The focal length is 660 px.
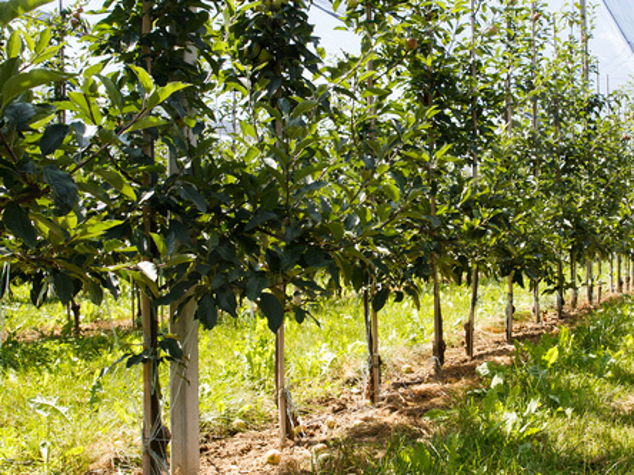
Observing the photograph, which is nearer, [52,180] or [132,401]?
[52,180]

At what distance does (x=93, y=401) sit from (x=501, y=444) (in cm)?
242

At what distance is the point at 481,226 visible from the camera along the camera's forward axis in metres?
4.74

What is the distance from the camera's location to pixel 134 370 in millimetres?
4945

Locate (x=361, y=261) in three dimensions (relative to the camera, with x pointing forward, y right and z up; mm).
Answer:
(2571, 190, -93)

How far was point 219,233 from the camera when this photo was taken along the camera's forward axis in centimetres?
209

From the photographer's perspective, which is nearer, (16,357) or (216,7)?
(216,7)

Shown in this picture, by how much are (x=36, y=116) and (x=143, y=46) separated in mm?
1040

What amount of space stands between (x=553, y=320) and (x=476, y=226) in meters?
4.68

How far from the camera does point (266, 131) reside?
304 cm

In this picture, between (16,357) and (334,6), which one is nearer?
(334,6)

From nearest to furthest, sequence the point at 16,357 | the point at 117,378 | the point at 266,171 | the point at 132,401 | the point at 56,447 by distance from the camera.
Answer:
the point at 266,171, the point at 56,447, the point at 132,401, the point at 117,378, the point at 16,357

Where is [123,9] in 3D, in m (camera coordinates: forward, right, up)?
(2.62, -0.71, 0.87)

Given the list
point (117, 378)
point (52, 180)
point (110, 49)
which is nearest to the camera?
point (52, 180)

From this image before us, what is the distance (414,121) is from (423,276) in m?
1.19

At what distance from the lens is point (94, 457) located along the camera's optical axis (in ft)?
11.0

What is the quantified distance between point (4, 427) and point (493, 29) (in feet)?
14.2

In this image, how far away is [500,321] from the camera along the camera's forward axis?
324 inches

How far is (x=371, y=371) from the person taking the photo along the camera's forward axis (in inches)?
168

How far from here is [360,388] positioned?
4884 mm

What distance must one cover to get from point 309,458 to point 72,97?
2.02 metres

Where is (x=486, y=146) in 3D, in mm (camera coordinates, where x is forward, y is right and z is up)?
(5032, 1356, 727)

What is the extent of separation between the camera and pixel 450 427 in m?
3.42
